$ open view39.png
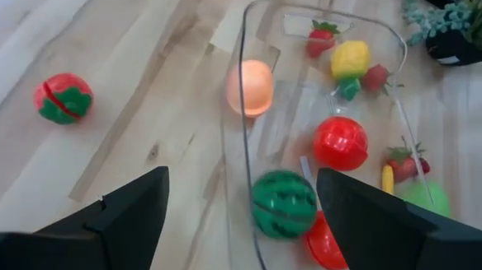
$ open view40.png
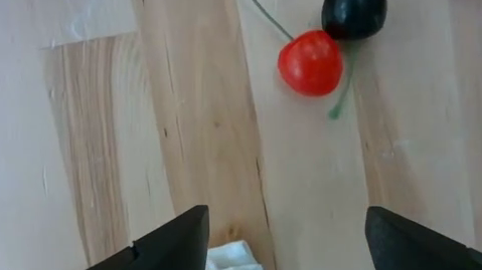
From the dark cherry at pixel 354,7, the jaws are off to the left as seen in the photo.
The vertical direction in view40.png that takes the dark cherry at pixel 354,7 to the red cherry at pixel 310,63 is down.
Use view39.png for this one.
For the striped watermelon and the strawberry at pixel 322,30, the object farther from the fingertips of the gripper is the strawberry.
